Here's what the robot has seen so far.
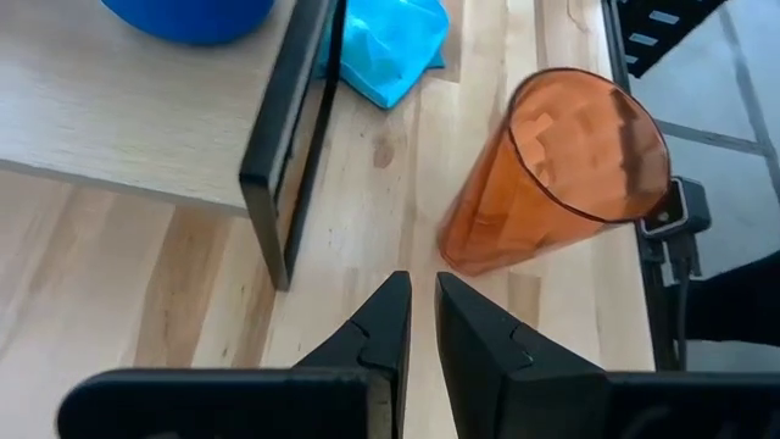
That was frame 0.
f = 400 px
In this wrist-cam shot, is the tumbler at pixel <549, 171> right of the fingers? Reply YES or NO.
YES.

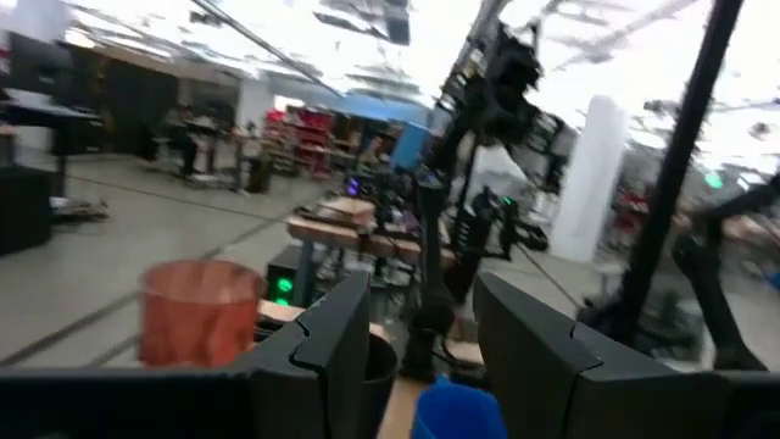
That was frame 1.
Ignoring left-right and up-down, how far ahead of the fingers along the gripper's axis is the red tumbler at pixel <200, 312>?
5 inches.

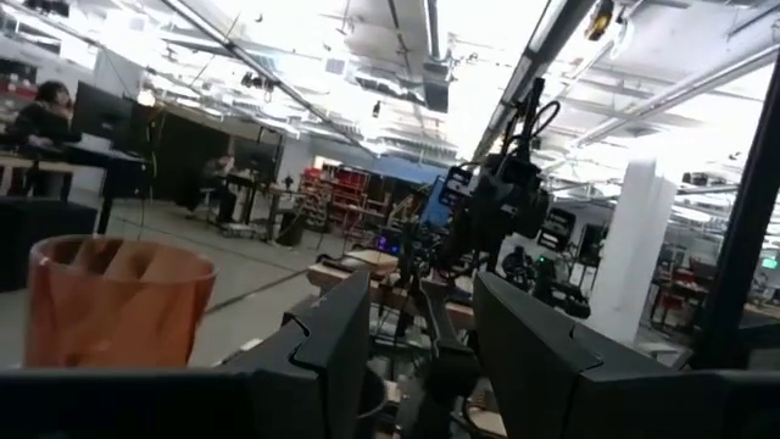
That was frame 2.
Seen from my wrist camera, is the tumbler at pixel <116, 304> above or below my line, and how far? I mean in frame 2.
2 inches down.

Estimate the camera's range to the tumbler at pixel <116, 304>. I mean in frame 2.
7 inches.

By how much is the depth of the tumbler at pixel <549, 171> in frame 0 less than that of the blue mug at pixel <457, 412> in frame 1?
3 inches.

